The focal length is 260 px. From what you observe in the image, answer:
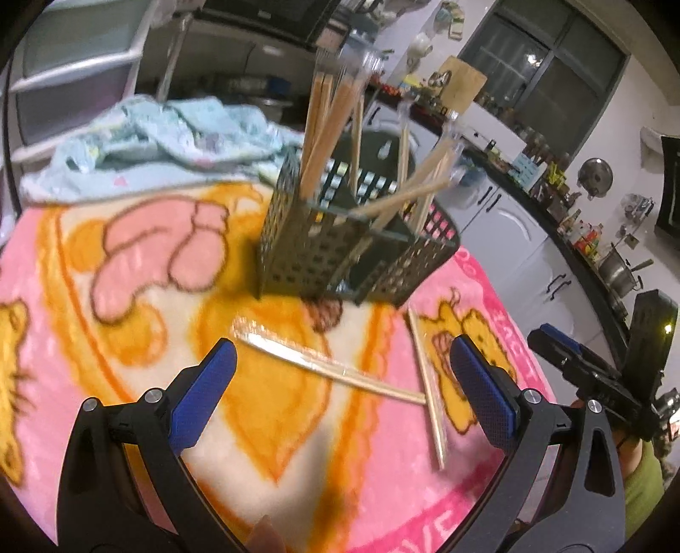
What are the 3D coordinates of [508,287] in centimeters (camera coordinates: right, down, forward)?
(98.0, 9.7, 130.1)

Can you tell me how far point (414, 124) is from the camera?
121.1 cm

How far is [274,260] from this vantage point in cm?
20.4

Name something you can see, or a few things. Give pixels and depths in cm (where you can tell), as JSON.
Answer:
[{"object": "light blue cloth", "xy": [162, 136], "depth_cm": 25.7}, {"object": "cluttered dark counter", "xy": [565, 204]}, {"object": "pink cartoon blanket", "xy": [140, 323], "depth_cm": 15.6}, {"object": "dark green perforated utensil caddy", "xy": [340, 251], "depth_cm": 21.3}]

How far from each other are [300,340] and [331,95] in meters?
0.186

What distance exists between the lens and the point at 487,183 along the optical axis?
3.843 ft

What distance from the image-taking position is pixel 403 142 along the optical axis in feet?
0.713

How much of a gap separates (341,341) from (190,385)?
0.177 meters

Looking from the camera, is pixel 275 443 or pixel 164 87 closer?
pixel 275 443

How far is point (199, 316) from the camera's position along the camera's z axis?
188 mm

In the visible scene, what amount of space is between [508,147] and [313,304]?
1.886 meters

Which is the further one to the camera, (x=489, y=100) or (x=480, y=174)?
(x=489, y=100)

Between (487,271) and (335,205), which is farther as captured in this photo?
(487,271)

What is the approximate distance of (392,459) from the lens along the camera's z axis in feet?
0.576

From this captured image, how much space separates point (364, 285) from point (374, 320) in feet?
0.140

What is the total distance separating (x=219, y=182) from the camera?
12.16 inches

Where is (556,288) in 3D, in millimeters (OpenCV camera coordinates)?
(929, 75, 838)

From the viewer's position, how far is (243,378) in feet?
0.569
